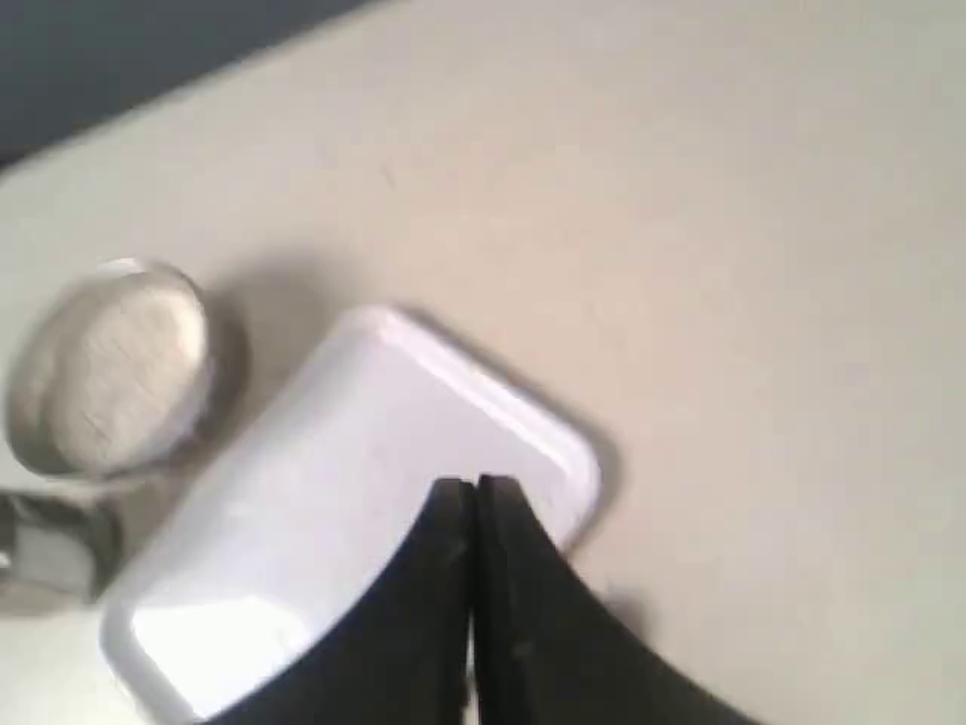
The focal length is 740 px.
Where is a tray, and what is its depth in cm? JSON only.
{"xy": [340, 485], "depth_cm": 43.5}
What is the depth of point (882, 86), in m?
0.431
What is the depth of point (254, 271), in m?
0.534
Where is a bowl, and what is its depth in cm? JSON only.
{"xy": [110, 369], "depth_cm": 47.5}
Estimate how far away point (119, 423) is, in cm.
46.1
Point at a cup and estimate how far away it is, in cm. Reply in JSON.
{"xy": [55, 546], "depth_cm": 40.9}
